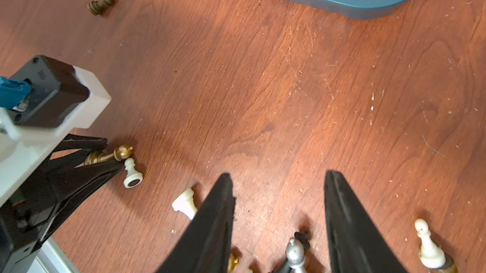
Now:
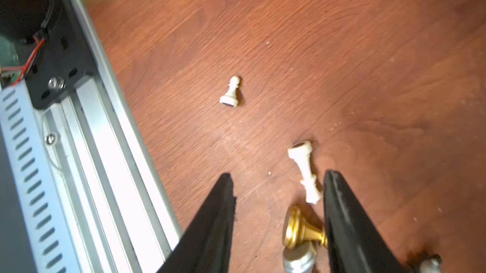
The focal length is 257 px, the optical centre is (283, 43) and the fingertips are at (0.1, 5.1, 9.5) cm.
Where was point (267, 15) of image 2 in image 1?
[135, 97]
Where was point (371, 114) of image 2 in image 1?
[231, 138]
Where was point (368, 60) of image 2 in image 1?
[216, 95]
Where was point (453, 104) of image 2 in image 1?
[284, 99]
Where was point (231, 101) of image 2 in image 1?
[136, 176]
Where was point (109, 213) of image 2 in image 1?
out of view
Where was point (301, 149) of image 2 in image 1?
[181, 197]
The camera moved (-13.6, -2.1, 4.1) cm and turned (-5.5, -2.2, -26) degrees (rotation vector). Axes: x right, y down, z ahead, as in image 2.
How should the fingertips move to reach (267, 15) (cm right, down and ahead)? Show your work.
In image 1: (135, 97)
Lens distortion: small
Without the rotation = (135, 97) rotated by (5.5, 2.2, 26) degrees = (145, 6)
Shift in x = 145 − 267 = -122 px
Pixels from centre = 145 − 283 = -138 px
Depth = (focal length × move right − pixels from centre × move ahead) ÷ shift = (257 × (-13.6) − (-138) × 4.1) ÷ (-122) = (-3495.2 − (-565.8)) ÷ (-122) = -2929.4 ÷ (-122) = 24.0 cm
Right of the camera ≈ -1.5 cm
Down from the camera ≈ -2.4 cm
From the fingertips = (right, down, depth) − fingertips = (-1.5, -2.4, 24.0) − (0.1, 5.1, 9.5) = (-1.6, -7.5, 14.5) cm
Between the fingers? no
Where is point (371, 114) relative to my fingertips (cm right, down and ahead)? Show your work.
In image 1: (231, 138)
Lens distortion: small
Without the rotation = (231, 138) rotated by (5.5, 2.2, 26) degrees = (212, 82)
Shift in x = 212 − 371 = -159 px
Pixels from centre = 212 − 283 = -71 px
Depth = (focal length × move right − pixels from centre × move ahead) ÷ shift = (257 × (-13.6) − (-71) × 4.1) ÷ (-159) = (-3495.2 − (-291.1)) ÷ (-159) = -3204.1 ÷ (-159) = 20.2 cm
Right of the camera ≈ 6.9 cm
Down from the camera ≈ 5.2 cm
From the fingertips = (right, down, depth) − fingertips = (6.9, 5.2, 20.2) − (0.1, 5.1, 9.5) = (6.8, 0.1, 10.7) cm
Between the fingers? no
